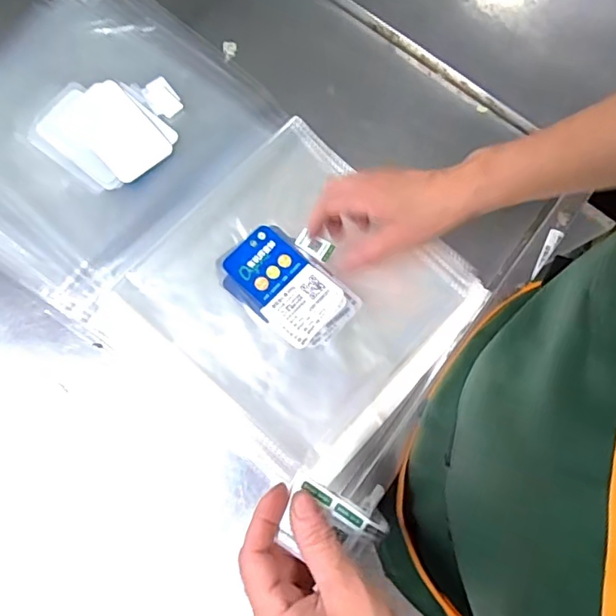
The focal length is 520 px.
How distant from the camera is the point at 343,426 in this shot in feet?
1.54

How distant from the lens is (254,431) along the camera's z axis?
1.520 ft

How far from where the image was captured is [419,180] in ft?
1.29

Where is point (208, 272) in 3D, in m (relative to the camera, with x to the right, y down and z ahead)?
(-0.095, -0.033, 0.491)

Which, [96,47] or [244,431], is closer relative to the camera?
[244,431]

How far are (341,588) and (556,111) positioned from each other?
0.57 m

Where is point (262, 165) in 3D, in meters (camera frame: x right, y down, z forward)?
(-0.046, -0.144, 0.523)

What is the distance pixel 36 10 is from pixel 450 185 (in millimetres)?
495

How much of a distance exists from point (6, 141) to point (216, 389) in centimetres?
32.8

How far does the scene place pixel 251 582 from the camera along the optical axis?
266 mm

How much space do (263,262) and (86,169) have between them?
7.86 inches

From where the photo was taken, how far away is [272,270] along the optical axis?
0.49m

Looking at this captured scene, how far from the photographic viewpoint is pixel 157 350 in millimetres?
479

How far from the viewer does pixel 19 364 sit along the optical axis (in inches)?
18.90

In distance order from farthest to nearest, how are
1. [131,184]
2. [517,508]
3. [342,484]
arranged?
[131,184] → [342,484] → [517,508]

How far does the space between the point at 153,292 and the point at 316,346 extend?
0.524 ft

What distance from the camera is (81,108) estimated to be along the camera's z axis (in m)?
0.53

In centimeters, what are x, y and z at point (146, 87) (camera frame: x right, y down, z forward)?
(-16.5, -22.6, 53.0)

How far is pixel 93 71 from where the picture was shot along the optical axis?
536 mm

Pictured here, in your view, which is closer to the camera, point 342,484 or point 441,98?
point 342,484

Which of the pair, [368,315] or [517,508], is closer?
[517,508]

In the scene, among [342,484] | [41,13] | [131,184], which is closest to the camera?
[342,484]

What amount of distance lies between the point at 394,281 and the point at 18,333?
0.36m
